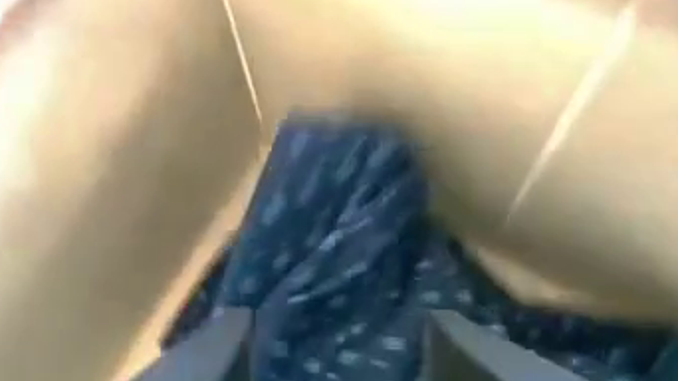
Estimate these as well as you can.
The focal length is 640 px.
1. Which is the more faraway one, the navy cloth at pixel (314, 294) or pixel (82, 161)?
the navy cloth at pixel (314, 294)
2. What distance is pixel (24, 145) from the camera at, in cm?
about 20.5 cm
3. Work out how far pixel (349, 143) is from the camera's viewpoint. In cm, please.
about 27.2 cm
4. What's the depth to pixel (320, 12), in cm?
about 24.6 cm
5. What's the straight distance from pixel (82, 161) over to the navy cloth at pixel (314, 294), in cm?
about 10.8 cm
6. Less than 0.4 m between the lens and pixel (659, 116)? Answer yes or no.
yes
